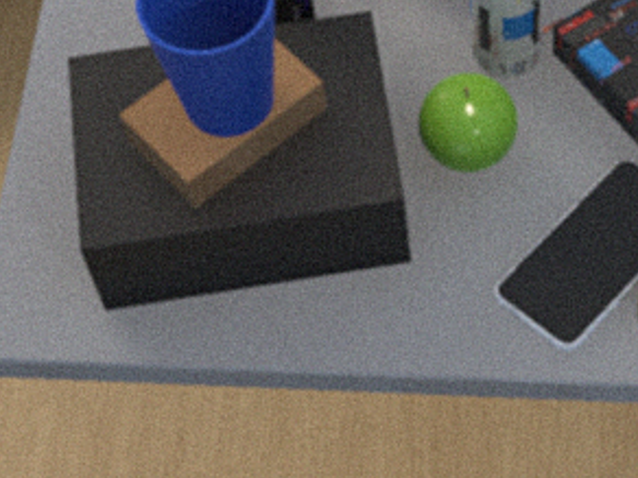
Q1. Measure the straight-line distance from the surface at (132, 79) to the surface at (510, 20).
A1. About 1 ft.

Q2. What's the straight distance from the surface at (16, 287) over to the surface at (588, 470)?
A2. The distance is about 3 ft.

Q3. What's the depth of the cup seen at (210, 16) in this frame?
A3. Close to 4 ft.

Q4. Tell me the distance between the camera and the surface at (339, 225).
A4. 4 ft from the camera.

Q5. Give the depth of the surface at (588, 470) relative to the camera.
A5. 7 ft from the camera.

Q6. What depth does the camera see the surface at (510, 20) at?
A6. 4 ft, roughly.

Q7. If I'm looking through this camera, how far away is the surface at (494, 99)?
A7. Estimated at 4 ft.

Q8. Tell me how far into the scene the surface at (486, 136) sits, measured from the camera.
A8. I'd say 4 ft.

